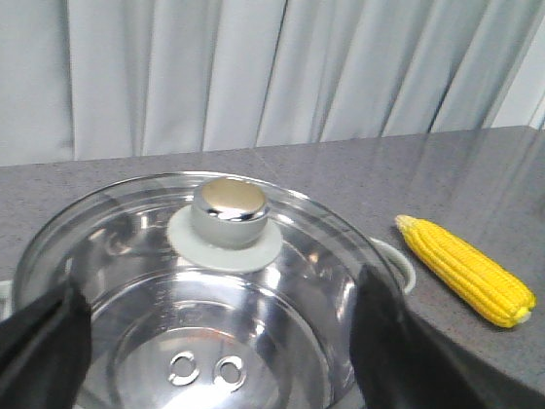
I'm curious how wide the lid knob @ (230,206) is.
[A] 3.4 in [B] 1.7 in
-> B
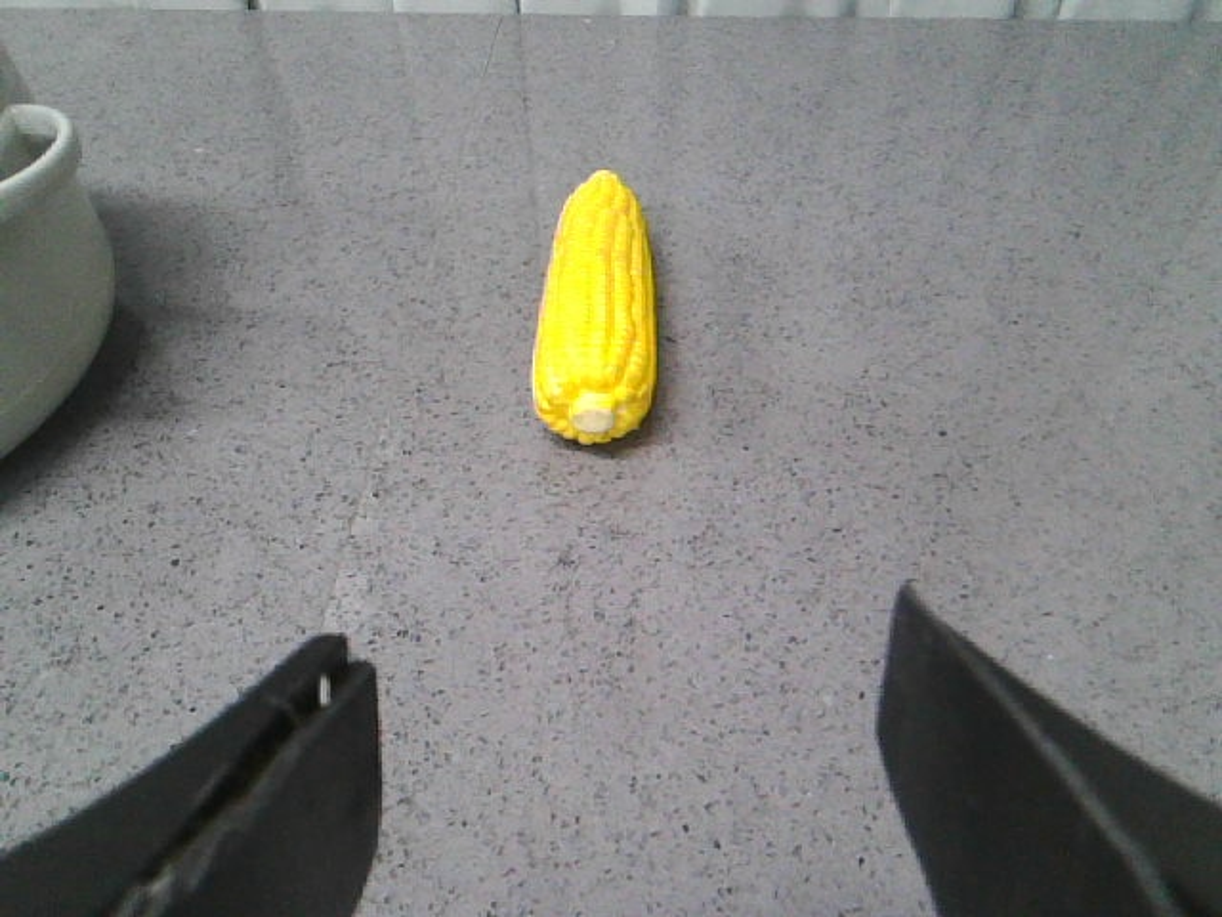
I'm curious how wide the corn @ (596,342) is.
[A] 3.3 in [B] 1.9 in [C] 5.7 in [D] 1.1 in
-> B
